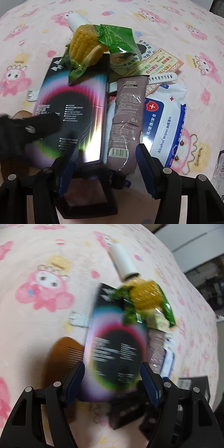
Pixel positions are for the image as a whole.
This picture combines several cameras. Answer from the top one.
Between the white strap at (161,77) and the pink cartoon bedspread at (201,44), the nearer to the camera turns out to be the white strap.
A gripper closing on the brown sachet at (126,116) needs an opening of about 3.3 cm.
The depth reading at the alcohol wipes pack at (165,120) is 14.8 cm.
